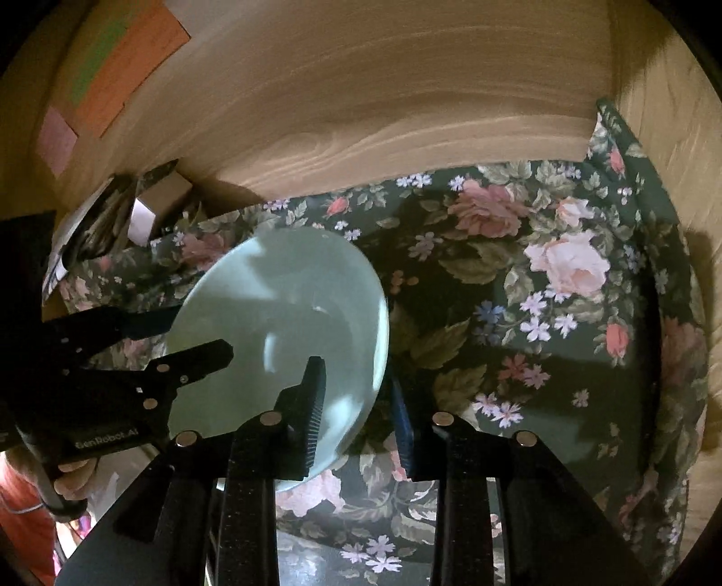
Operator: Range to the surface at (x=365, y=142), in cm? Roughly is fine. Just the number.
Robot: 21
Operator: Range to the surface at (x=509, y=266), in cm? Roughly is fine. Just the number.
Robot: 15
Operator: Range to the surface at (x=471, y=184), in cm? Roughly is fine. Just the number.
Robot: 20
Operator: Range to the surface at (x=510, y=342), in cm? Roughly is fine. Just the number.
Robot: 13
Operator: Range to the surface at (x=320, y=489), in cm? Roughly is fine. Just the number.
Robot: 12
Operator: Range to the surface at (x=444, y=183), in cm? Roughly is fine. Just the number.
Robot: 21
